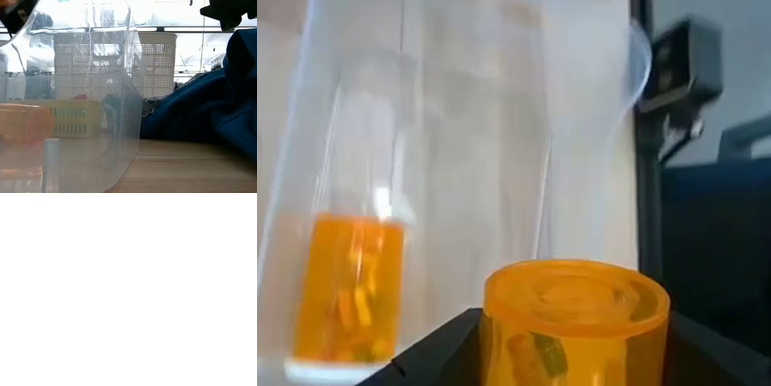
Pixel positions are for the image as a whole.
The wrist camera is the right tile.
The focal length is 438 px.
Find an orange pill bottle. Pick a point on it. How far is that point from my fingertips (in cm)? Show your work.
Where the fingertips would meet: pixel (569, 324), depth: about 11.0 cm
Orange pill bottle: pixel (569, 364), depth: about 7.5 cm
Ahead = object depth - fingertip depth = 7.5 - 11.0 = -3.5 cm
Right of the fingertips: about -0.3 cm
Down from the fingertips: about 0.1 cm
Total distance = sqrt(ahead^2 + right^2 + down^2) = sqrt((-3.5)^2 + (-0.3)^2 + 0.1^2) = 3.5 cm
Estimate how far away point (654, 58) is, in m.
0.277
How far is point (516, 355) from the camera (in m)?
0.079
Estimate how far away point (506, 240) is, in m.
0.251
